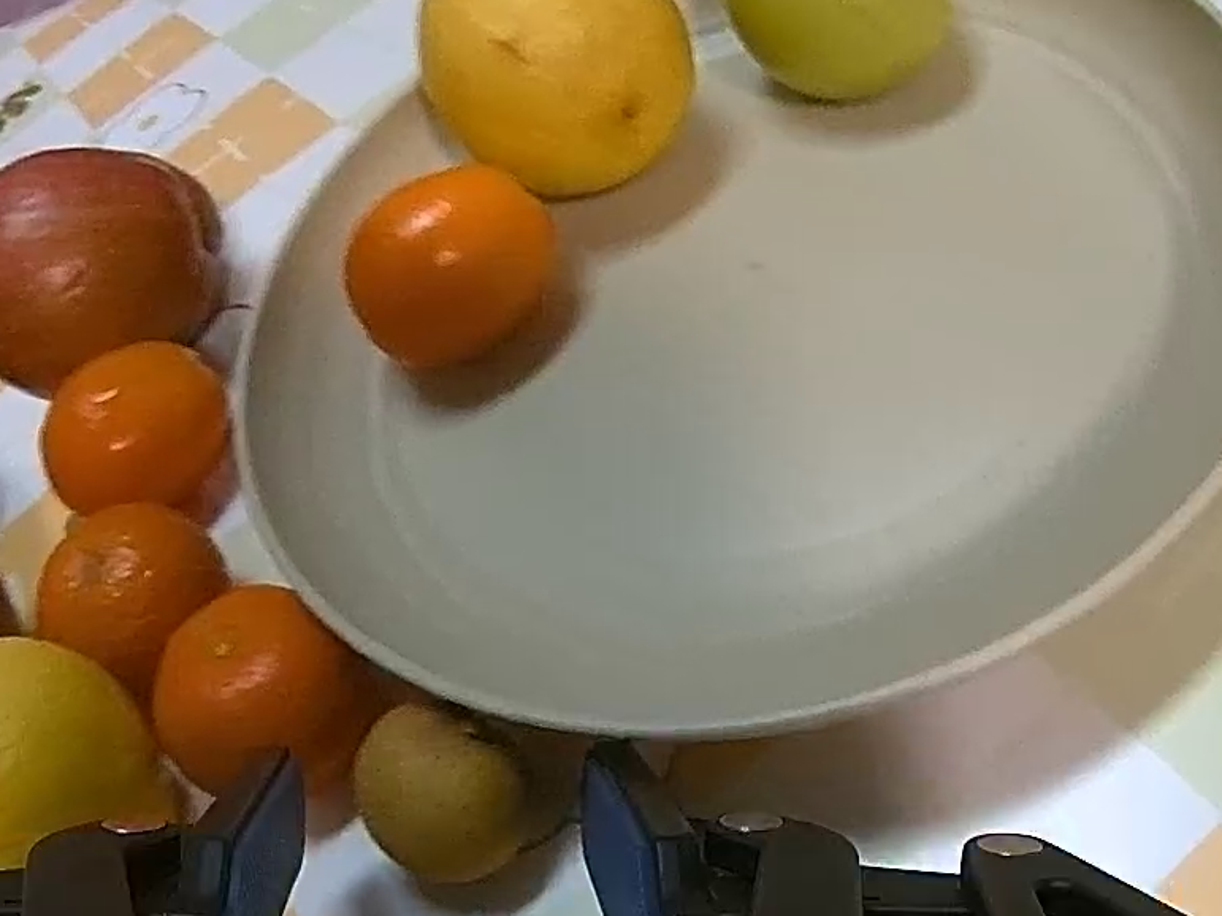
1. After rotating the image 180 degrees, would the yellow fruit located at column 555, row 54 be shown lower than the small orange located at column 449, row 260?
yes
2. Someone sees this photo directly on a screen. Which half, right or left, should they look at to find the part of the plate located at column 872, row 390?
right
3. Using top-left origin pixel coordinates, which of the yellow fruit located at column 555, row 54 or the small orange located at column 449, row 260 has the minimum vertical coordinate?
the yellow fruit
